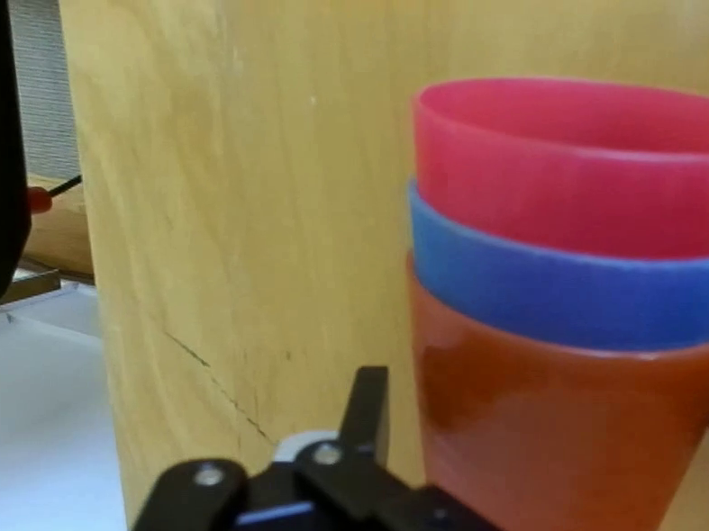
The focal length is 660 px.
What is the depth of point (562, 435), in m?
0.134
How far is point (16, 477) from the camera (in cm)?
77.5
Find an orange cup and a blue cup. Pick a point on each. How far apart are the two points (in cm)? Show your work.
Orange cup: at (563, 426), depth ≈ 13.3 cm
Blue cup: at (563, 298), depth ≈ 11.8 cm
Offset across the image ≈ 2.5 cm
Depth offset = 13.3 - 11.8 = 1.5 cm
Distance = √(offset across the image² + depth offset²) = √(2.5² + 1.5²) = 2.9 cm
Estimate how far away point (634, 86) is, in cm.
16.2
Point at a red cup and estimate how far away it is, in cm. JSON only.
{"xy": [591, 167], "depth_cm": 10.6}
